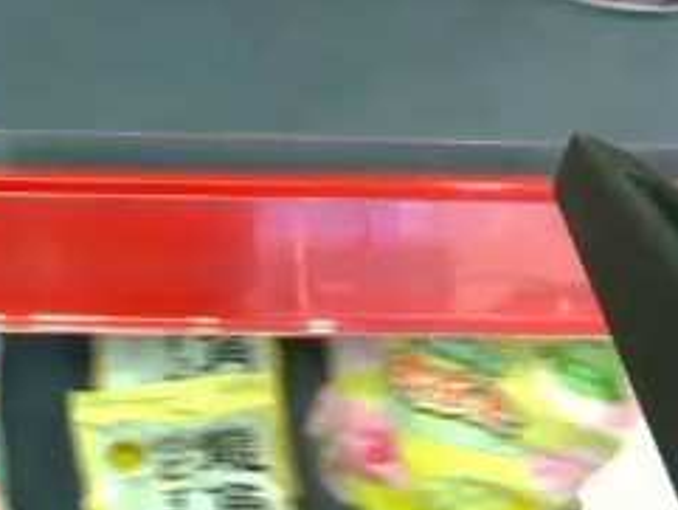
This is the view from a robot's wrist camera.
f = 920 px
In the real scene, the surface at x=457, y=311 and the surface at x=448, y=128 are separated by 4.2 cm, point to point.
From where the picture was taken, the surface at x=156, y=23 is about 23.7 cm away.
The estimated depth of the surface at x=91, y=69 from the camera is 21.9 cm.
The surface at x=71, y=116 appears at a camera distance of 20.4 cm.
